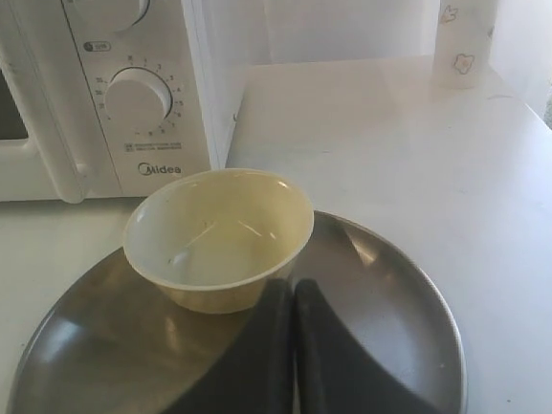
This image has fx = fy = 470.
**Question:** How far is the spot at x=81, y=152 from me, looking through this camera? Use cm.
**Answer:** 38.6 cm

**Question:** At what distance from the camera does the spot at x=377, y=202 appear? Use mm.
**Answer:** 426 mm

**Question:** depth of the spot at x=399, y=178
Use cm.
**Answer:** 45.9 cm

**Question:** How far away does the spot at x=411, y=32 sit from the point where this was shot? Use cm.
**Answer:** 72.6 cm

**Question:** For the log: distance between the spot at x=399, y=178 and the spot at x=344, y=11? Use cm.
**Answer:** 37.1 cm

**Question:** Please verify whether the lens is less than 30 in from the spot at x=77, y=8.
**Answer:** Yes

